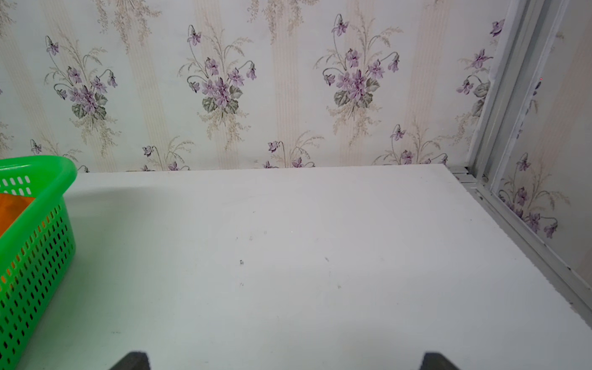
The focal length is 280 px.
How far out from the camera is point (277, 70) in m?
0.459

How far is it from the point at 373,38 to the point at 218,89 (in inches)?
9.83

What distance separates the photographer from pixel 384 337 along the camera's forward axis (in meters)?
0.224

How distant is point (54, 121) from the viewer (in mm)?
487

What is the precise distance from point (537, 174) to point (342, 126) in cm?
28.2

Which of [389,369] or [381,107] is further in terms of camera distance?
[381,107]

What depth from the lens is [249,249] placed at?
12.30 inches

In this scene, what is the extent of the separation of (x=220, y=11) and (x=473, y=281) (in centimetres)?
45.1

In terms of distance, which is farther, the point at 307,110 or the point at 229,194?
the point at 307,110

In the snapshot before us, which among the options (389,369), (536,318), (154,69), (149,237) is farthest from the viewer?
(154,69)

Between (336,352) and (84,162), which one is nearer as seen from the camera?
(336,352)

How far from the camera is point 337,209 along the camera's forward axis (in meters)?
0.375

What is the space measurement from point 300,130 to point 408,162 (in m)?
0.201

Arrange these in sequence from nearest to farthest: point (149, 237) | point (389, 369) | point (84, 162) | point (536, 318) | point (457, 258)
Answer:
point (389, 369) < point (536, 318) < point (457, 258) < point (149, 237) < point (84, 162)

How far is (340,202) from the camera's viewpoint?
0.390 metres

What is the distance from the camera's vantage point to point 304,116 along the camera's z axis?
0.489m

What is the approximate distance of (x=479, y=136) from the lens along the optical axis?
502 millimetres

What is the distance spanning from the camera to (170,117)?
48.5 centimetres

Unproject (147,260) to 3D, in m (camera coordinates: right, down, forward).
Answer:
(-0.165, 0.078, 0.298)

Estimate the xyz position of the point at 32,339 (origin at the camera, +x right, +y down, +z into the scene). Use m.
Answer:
(-0.227, 0.124, 0.220)

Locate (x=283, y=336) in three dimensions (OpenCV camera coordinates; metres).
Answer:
(-0.011, 0.117, 0.225)

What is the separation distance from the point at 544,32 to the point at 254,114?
0.411 meters

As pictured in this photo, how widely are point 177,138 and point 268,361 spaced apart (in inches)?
15.89
